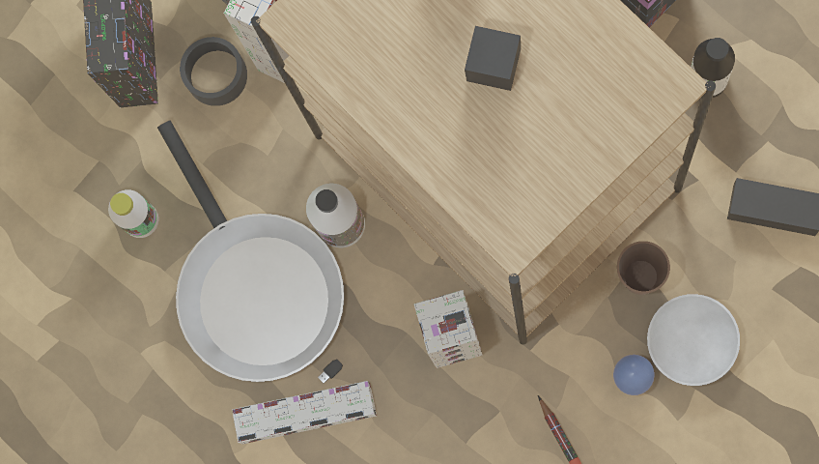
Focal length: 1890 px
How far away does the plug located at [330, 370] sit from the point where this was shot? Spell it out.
Two hundred sixty-eight centimetres.

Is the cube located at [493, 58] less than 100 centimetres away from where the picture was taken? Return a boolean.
False

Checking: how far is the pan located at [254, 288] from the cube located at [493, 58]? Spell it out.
Seventy-five centimetres.

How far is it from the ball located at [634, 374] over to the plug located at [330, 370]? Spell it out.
Forty-three centimetres.

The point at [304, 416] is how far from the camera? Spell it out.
Two hundred sixty-four centimetres.

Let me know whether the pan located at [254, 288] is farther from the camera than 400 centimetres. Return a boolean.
False

